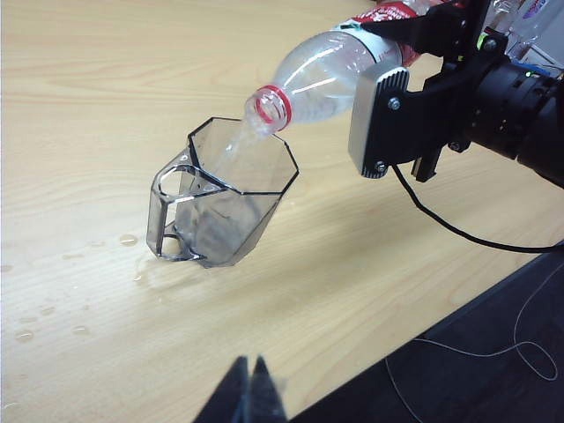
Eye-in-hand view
Give me the depth of the spot at pixel (515, 391). Answer in centimetres. Return JSON.
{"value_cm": 136.5}

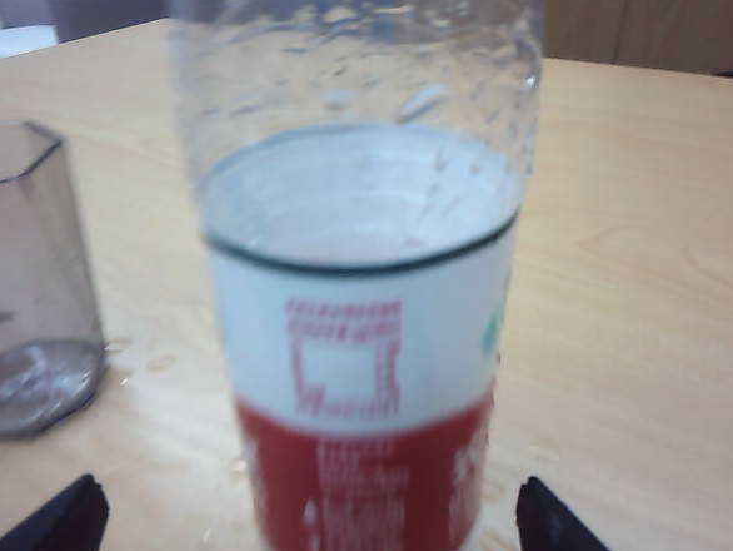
Give me the depth of the mug @ (21, 279). Answer in centimetres. Return JSON.
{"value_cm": 19.6}

